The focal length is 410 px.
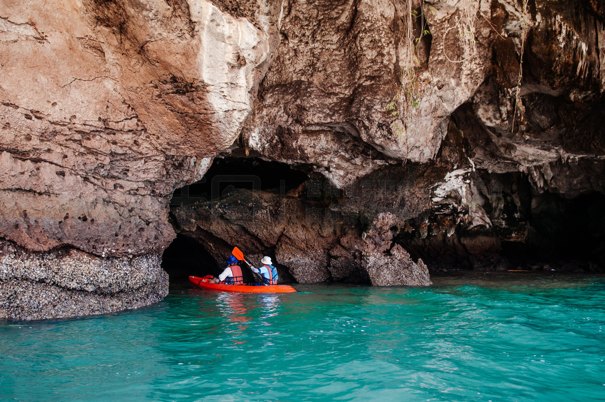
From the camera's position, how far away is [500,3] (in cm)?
597

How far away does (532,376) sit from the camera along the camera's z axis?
3432 mm

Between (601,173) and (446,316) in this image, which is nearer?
(446,316)

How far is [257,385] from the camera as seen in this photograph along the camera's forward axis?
10.9ft

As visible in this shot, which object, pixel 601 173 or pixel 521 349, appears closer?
pixel 521 349

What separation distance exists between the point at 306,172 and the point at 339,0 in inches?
141

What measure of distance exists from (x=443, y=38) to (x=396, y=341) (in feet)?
14.2

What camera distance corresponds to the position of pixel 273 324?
537 centimetres

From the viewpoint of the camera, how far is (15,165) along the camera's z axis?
534 centimetres

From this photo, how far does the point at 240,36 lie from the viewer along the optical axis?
4762 mm

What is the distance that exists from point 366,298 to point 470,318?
217cm

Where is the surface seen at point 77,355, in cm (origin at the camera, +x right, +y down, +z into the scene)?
(-218, 150, 399)

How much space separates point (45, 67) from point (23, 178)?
1462 mm

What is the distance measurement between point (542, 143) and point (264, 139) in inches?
205

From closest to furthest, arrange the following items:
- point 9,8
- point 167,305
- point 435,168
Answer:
1. point 9,8
2. point 167,305
3. point 435,168

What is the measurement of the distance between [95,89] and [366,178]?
5.18 m

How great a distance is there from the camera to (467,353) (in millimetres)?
4031

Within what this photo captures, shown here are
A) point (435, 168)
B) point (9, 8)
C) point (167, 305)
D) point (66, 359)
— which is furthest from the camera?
point (435, 168)

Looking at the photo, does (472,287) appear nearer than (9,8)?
No

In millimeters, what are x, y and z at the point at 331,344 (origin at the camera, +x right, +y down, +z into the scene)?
(311, 1529, 4371)

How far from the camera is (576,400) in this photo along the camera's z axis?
3020 millimetres

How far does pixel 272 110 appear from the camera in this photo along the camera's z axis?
704 centimetres

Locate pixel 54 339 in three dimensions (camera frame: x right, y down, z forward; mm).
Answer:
(-2721, 1511, 4504)
